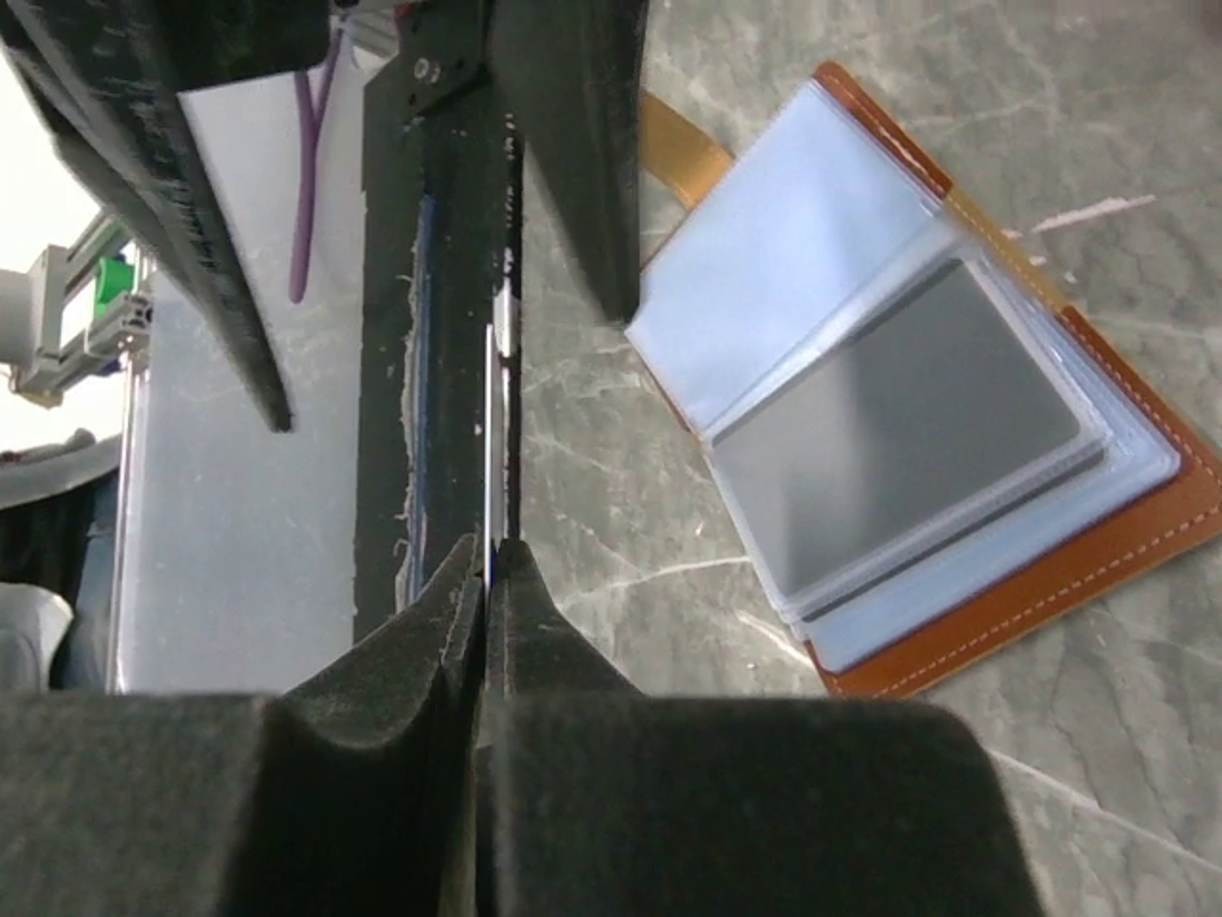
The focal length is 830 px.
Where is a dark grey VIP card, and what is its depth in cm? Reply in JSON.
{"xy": [928, 419], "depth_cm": 20.7}
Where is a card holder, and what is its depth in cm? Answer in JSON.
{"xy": [1142, 501], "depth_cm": 17.5}
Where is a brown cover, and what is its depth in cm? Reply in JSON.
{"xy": [1198, 505], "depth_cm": 16.9}
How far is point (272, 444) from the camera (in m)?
0.520
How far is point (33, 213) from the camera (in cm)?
226.8
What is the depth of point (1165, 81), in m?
0.185
